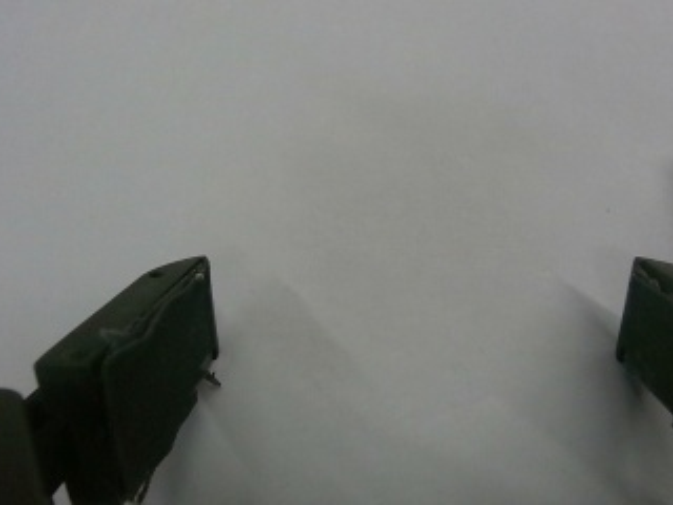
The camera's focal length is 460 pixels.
How far back from the lens is the spot at pixel (x=59, y=280), in centimetres?
12.0 cm

Is the spot at pixel (x=53, y=251) set back farther from the camera than the spot at pixel (x=667, y=381)? (yes/no)
Yes

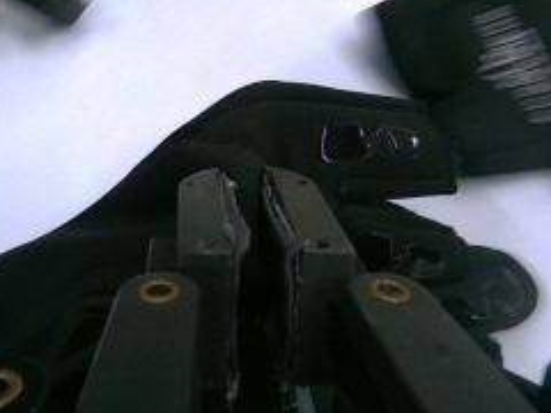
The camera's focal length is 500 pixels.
How far back from the lens is the spot at pixel (x=418, y=154), in centimetres?
17.6 cm

Is the spot at pixel (x=269, y=24) set back farther from the camera than the spot at pixel (x=476, y=315)? (yes/no)
Yes

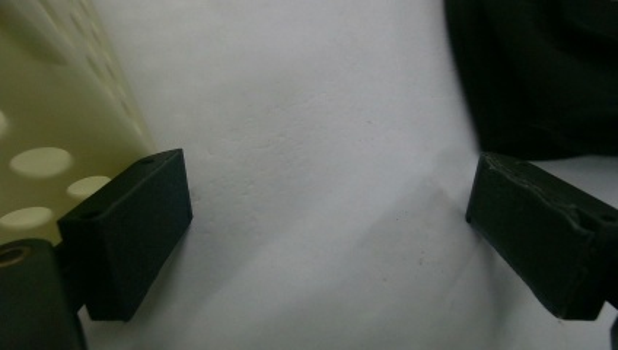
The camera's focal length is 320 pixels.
How far back from the lens is the spot at pixel (x=236, y=283), in centimetres?
8.9 cm

Is the spot at pixel (x=490, y=215) set back farther from the camera than the spot at pixel (x=523, y=91)? (yes/no)
No

